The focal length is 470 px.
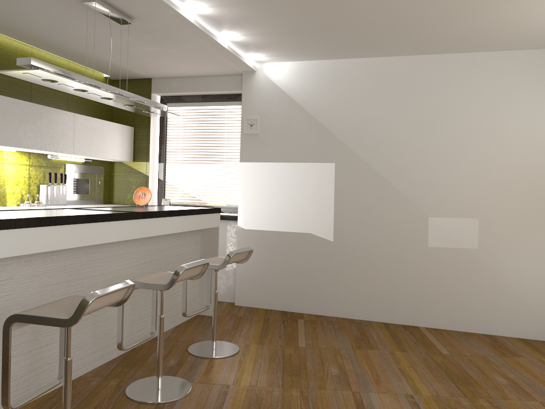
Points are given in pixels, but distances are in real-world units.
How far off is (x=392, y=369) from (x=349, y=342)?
0.66 metres

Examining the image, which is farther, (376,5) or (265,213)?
(265,213)

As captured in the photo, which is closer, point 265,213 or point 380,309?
point 380,309

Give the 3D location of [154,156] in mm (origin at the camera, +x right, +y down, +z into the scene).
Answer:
(-1497, -609, 5965)

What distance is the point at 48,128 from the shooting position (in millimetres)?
4566

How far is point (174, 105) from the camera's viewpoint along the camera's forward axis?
5.95 metres

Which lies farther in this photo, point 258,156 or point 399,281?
point 258,156

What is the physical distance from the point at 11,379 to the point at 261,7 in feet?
10.1

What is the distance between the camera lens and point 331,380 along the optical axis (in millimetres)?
3341

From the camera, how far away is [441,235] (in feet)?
15.5

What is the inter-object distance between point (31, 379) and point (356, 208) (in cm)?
333

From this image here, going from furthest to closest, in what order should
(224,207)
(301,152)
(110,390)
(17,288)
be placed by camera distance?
(224,207) > (301,152) > (110,390) > (17,288)

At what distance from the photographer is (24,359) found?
2.79 metres

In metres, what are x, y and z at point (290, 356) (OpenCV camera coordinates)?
(0.15, 1.22, 3.80)

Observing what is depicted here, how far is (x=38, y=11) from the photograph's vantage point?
371cm

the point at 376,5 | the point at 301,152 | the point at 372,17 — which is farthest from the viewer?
the point at 301,152

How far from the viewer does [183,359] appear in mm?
3655

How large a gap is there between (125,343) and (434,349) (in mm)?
2599

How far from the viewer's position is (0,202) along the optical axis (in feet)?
14.7

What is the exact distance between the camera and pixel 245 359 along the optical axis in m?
3.69

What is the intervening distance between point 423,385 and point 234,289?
2.70 meters

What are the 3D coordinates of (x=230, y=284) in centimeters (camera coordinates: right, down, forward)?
(-49, 94, 556)

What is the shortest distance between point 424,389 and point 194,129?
3.99 metres
